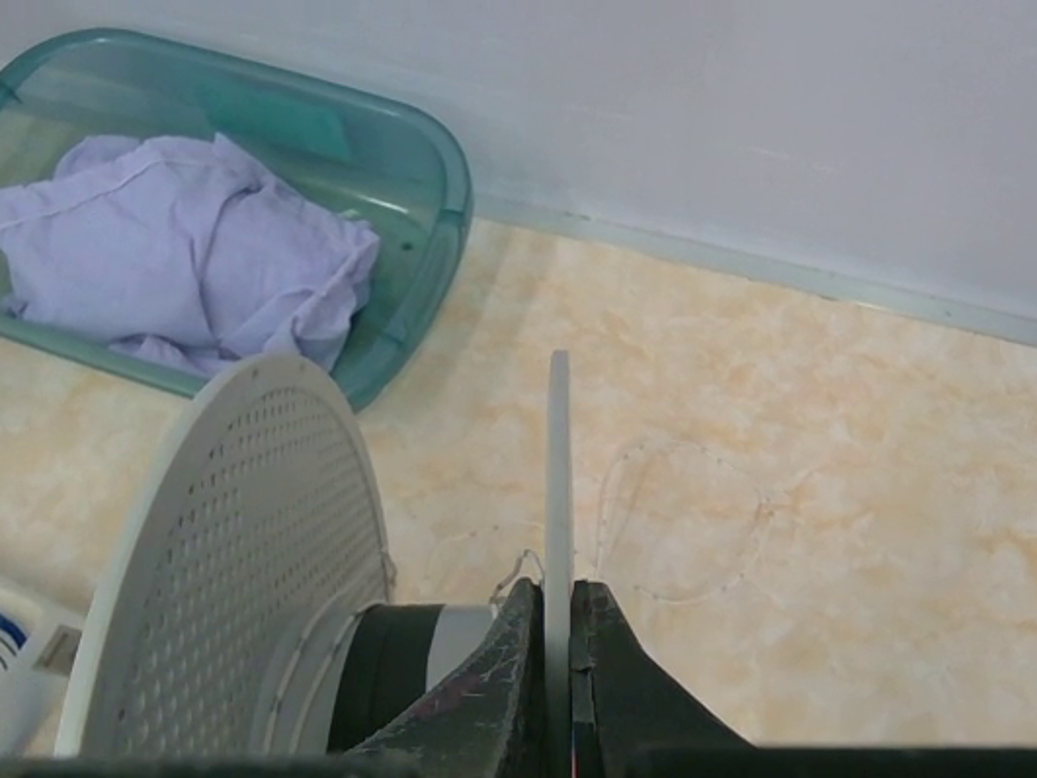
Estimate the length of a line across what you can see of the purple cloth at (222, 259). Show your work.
Physical size ≈ 25.2 cm
Opposite edges: (7, 189), (360, 305)
Size in the image = √((360 − 7)² + (305 − 189)²) = 372 px
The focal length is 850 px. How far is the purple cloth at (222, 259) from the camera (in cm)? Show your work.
Depth = focal length × physical size ÷ size in the image = 850 × 25.2 ÷ 372 = 57.6 cm
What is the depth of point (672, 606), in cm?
55.2
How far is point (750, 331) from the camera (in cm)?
62.1
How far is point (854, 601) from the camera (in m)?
0.552
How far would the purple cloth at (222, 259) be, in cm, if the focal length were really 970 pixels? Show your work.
Depth = focal length × physical size ÷ size in the image = 970 × 25.2 ÷ 372 = 65.7 cm
